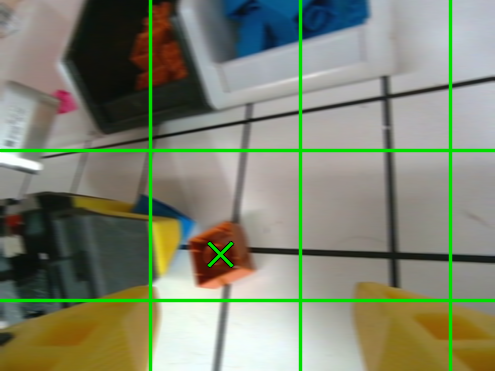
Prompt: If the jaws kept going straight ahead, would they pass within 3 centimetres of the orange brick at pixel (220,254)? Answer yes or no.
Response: No.

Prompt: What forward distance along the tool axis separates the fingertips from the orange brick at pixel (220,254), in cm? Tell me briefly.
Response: 8.5 centimetres along the approach axis.

